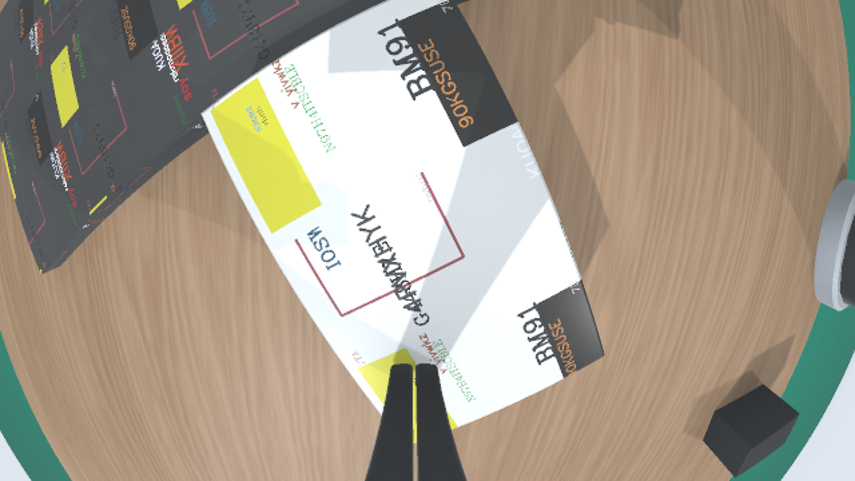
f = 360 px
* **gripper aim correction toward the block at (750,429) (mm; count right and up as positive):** +188, -81
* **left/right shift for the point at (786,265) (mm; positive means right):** +207
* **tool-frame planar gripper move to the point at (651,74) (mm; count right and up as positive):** +88, +88
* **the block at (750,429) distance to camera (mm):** 123
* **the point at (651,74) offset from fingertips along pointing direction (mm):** 36
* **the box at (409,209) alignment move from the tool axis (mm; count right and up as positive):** -1, +41
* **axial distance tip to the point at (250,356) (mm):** 35
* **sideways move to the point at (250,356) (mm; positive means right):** -65
